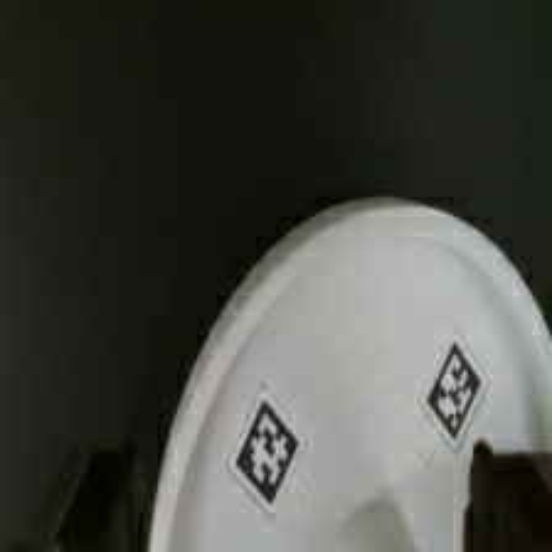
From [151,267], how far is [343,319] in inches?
3.18

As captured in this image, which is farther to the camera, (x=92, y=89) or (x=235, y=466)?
(x=235, y=466)

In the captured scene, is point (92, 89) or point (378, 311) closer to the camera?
point (92, 89)

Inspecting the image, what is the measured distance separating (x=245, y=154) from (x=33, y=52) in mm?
77

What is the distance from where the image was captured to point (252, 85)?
153 millimetres

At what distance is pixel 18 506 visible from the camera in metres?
0.154

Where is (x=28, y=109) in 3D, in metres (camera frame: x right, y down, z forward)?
(-0.090, -0.032, 0.139)

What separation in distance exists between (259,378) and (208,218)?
4.3 cm

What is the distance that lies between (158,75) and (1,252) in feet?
0.223

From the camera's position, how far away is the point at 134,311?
0.504 ft

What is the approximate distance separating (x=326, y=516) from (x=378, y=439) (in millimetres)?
31

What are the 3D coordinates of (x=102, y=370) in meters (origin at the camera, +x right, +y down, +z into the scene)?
(-0.070, 0.022, 0.154)

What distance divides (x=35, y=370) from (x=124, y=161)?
0.186ft

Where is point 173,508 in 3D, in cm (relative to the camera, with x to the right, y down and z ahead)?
(-4.0, 5.1, 14.9)

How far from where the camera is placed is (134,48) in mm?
144

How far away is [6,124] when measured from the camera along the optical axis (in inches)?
5.44

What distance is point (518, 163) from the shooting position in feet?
0.591

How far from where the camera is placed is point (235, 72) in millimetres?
151

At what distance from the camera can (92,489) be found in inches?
2.84

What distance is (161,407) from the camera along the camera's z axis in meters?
0.160
